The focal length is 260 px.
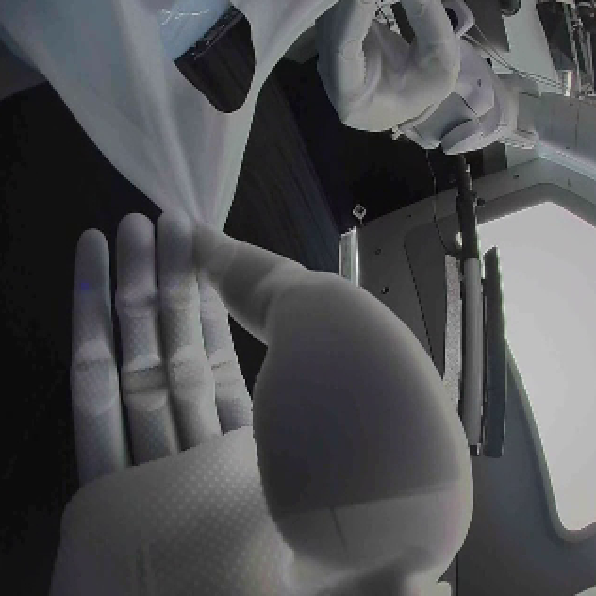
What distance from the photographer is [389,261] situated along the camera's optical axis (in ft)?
8.573

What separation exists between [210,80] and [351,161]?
6.754 ft

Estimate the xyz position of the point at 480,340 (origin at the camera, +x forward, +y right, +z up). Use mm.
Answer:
(469, 392, -68)

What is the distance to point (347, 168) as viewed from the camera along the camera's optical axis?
289.2 centimetres

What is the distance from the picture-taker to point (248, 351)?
1057 millimetres

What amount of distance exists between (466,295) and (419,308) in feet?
5.587

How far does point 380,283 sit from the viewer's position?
8.191 feet

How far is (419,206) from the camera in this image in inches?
113.65

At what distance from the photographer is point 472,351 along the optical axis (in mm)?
470

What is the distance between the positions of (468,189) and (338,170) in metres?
2.543

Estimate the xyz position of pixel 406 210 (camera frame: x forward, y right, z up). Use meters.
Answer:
(2.981, 1.363, 0.878)

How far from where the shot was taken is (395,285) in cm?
238.6

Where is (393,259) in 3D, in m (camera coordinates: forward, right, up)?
(2.606, 1.015, 0.332)

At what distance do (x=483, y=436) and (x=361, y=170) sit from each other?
2900mm

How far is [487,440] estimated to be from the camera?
38.3 cm

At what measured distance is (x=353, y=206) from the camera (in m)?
3.173

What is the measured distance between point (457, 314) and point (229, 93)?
146.5 centimetres
